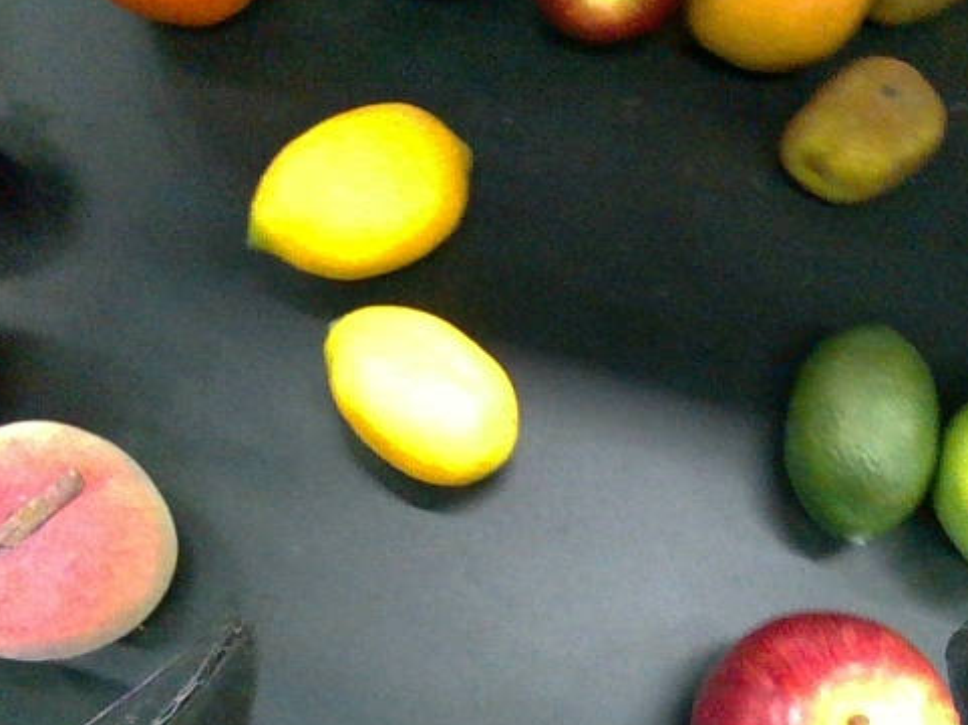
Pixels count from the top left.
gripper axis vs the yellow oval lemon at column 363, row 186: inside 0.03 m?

No

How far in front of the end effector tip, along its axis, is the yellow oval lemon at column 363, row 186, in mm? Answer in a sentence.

Looking down the gripper's axis, the fingertips are behind the yellow oval lemon at column 363, row 186 by 243 mm.

